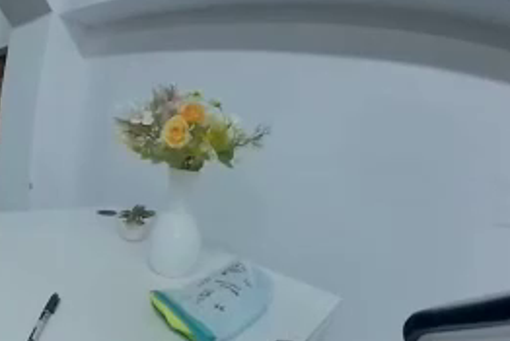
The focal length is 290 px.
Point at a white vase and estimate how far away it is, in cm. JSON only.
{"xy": [178, 236], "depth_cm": 50.7}
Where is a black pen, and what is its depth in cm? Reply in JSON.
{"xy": [51, 304], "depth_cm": 35.7}
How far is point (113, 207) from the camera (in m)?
0.945
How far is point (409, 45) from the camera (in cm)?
63.5
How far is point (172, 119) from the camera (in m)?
0.397
